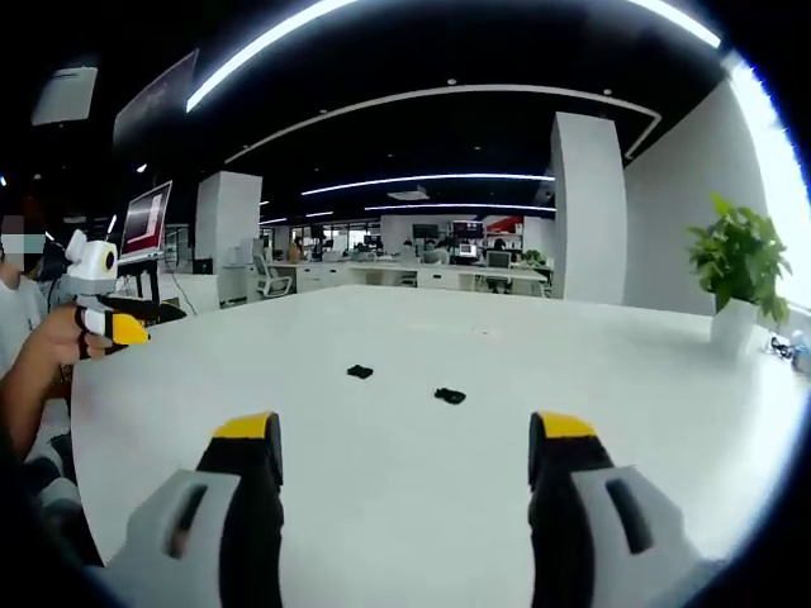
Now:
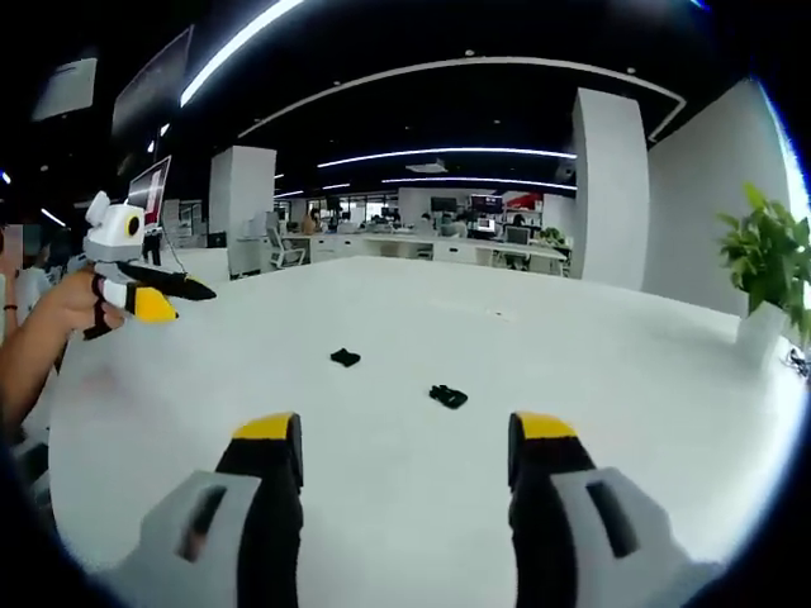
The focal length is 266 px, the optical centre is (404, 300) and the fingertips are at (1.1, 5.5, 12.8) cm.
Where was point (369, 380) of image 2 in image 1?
[380, 389]
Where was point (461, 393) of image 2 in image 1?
[460, 393]
